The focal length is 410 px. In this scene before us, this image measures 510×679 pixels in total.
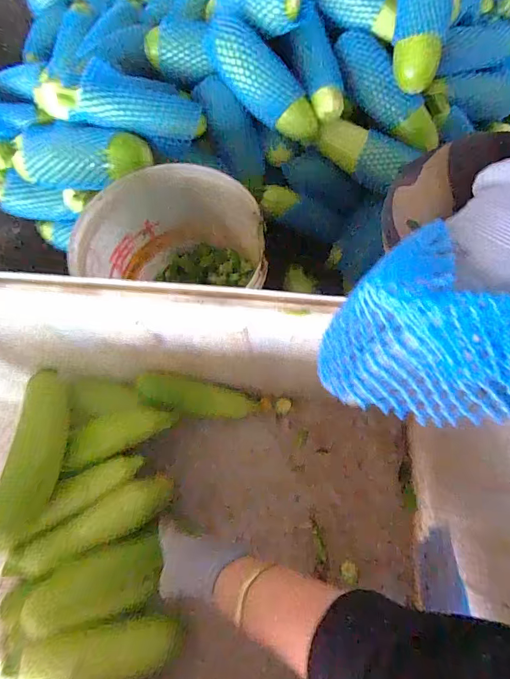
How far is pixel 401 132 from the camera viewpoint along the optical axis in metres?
0.64

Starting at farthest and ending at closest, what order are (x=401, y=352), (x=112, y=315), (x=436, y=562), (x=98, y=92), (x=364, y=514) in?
1. (x=364, y=514)
2. (x=436, y=562)
3. (x=98, y=92)
4. (x=112, y=315)
5. (x=401, y=352)

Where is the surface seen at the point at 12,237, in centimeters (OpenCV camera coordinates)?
(-48.4, -20.6, 81.9)

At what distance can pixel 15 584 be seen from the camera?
62.0cm

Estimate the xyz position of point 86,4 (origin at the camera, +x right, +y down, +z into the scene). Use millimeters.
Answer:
(-314, -630, 737)

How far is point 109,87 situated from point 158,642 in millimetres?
779

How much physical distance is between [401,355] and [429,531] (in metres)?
0.51

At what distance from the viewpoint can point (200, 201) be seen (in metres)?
0.62

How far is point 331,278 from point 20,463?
560 mm

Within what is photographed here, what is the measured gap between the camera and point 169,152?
2.011 feet

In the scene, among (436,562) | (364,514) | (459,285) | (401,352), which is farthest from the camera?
(364,514)

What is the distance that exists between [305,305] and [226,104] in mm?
387

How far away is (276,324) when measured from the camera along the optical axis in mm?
419

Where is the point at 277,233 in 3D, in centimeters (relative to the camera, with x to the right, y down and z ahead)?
(4.1, -18.6, 69.6)

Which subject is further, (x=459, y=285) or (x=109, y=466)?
(x=109, y=466)

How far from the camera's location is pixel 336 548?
0.66 meters

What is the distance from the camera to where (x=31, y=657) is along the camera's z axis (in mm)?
539

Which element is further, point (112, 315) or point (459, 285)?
point (112, 315)

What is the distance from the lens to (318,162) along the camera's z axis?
64.5 cm

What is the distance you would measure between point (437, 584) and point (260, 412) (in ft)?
1.19

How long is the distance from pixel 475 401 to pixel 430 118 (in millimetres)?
585

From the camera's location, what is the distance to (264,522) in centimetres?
68.1

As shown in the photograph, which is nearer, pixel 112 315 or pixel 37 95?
pixel 112 315
